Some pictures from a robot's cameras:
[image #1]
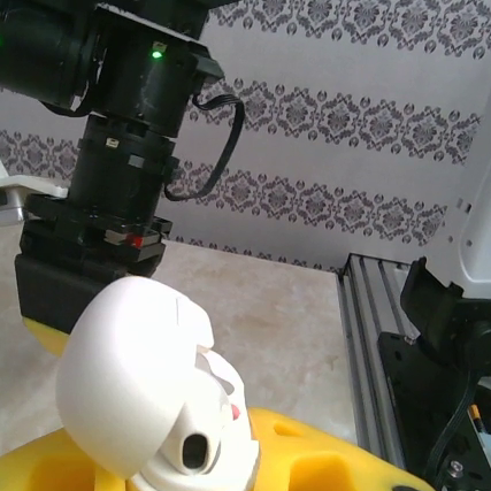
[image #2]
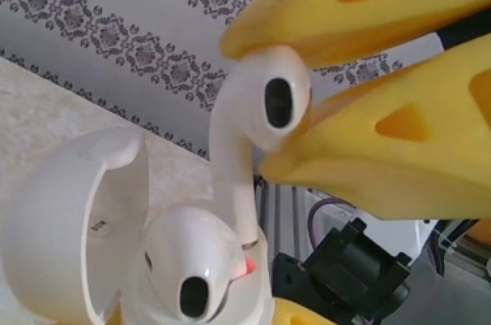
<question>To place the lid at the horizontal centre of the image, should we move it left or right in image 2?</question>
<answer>right</answer>
